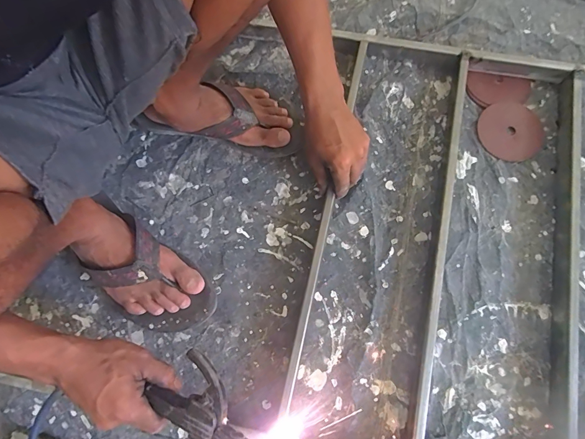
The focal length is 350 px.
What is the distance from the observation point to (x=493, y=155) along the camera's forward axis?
54.7 cm

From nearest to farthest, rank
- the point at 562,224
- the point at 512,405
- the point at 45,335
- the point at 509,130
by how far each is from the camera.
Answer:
the point at 45,335 → the point at 512,405 → the point at 562,224 → the point at 509,130

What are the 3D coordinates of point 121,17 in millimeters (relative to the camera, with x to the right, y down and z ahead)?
(-140, -164, 309)

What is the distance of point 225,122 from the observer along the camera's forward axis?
53.9cm

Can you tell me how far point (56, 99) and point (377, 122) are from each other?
0.432m

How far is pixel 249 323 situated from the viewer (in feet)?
1.604

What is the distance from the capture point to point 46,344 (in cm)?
35.1

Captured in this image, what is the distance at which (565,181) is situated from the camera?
50.5cm

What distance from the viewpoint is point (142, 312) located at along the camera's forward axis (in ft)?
1.597

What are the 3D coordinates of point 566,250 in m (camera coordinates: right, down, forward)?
(0.386, 0.045, 0.473)

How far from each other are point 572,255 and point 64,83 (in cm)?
65.4

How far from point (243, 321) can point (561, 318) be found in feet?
1.440

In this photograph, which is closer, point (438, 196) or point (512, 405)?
point (512, 405)

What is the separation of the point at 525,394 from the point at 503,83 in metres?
0.484

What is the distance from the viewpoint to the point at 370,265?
19.57 inches

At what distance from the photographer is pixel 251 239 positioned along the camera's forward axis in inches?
21.03

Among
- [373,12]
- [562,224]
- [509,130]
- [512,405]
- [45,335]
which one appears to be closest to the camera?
[45,335]

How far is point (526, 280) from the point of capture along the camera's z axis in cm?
48.2

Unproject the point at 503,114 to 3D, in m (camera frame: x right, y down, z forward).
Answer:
(0.345, -0.168, 0.568)

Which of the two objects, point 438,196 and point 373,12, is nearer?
point 438,196

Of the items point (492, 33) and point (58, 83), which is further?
point (492, 33)

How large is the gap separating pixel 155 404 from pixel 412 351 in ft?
1.065

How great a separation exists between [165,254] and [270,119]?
0.861 ft
